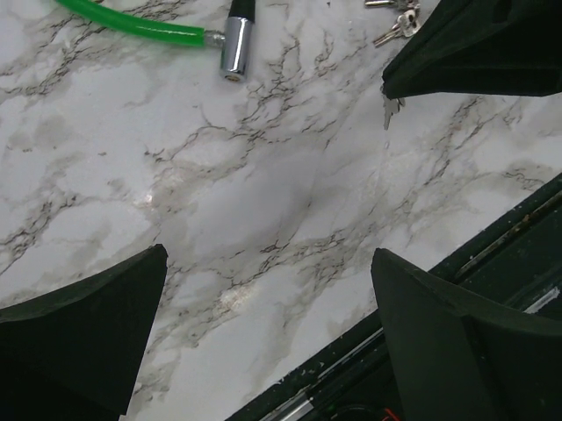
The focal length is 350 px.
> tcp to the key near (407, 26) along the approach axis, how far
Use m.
0.212 meters
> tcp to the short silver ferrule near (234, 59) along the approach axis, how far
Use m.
0.162 meters
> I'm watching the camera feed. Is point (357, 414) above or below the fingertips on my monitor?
below
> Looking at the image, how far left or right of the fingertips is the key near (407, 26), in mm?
right 107 millimeters
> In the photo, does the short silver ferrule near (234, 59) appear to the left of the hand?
yes
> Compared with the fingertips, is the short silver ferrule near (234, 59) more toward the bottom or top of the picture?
top
